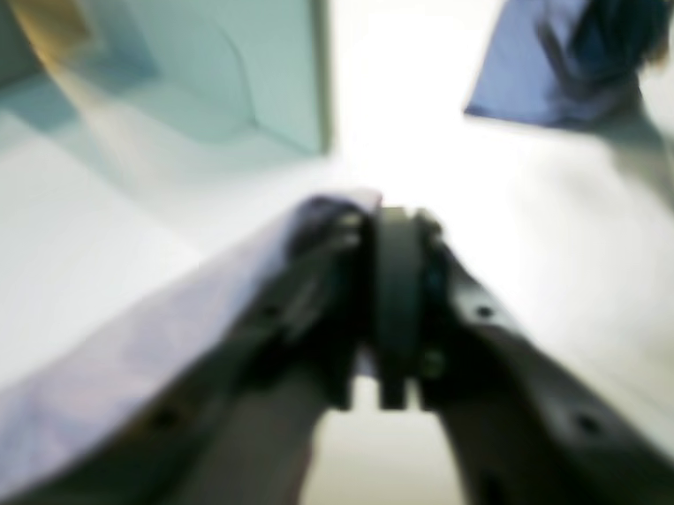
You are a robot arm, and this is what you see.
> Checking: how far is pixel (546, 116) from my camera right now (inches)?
18.1
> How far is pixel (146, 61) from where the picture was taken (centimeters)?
57.8
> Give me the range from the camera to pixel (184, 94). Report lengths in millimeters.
556
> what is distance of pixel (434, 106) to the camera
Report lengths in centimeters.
50.1
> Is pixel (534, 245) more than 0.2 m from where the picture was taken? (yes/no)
Yes
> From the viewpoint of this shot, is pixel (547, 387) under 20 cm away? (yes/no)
Yes
